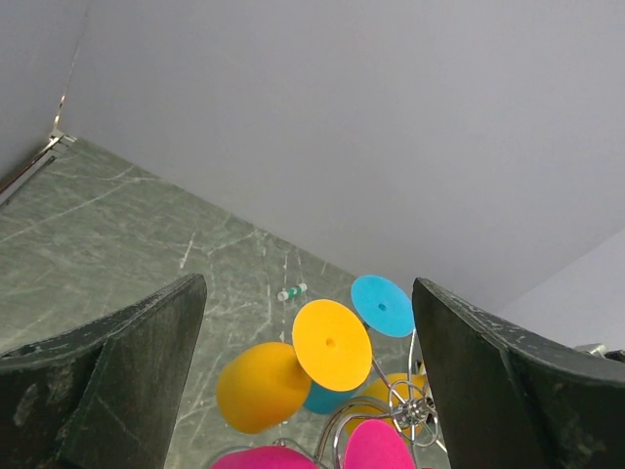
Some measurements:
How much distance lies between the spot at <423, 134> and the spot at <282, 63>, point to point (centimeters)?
Around 31.0 cm.

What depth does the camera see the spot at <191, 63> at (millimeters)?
Around 685 mm.

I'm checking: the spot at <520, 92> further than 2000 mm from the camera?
No.

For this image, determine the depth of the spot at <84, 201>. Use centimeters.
Around 67.1 cm.

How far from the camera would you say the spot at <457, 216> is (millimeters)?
Around 907 mm.

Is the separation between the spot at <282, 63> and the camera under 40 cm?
No.

